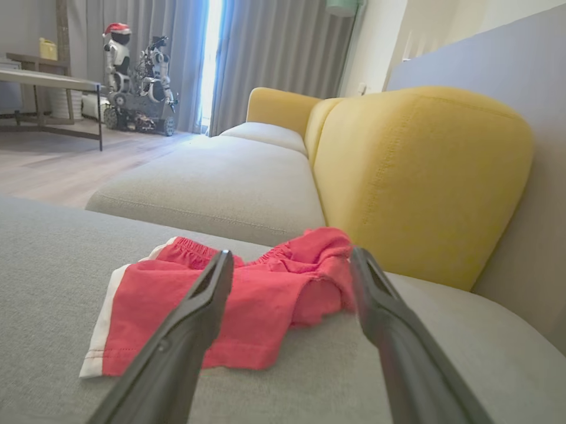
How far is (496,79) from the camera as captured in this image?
0.745 meters

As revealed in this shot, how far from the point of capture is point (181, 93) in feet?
11.973

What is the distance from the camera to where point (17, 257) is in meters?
0.307

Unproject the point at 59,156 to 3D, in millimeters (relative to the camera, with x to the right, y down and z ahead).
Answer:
(-1425, -352, 1874)

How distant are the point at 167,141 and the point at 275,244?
2.733 metres

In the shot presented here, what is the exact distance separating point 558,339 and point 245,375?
541 millimetres

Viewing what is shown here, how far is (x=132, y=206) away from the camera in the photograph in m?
0.629

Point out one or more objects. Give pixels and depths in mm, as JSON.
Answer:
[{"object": "shorts", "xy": [263, 307], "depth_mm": 228}, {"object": "yellow backrest", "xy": [416, 176], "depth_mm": 536}]

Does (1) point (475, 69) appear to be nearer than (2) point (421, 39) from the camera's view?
Yes

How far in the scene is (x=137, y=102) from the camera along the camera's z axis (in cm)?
319.0

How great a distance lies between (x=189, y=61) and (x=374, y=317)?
4.061 metres

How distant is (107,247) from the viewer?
0.361 metres

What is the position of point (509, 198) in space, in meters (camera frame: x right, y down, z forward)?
(0.429, -0.026, 0.539)

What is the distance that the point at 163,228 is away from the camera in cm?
46.5

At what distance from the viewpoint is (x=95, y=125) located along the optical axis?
307.6 cm

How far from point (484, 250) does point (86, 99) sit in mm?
3857

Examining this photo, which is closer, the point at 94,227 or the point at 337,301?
the point at 337,301

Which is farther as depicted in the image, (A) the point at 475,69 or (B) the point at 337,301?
(A) the point at 475,69
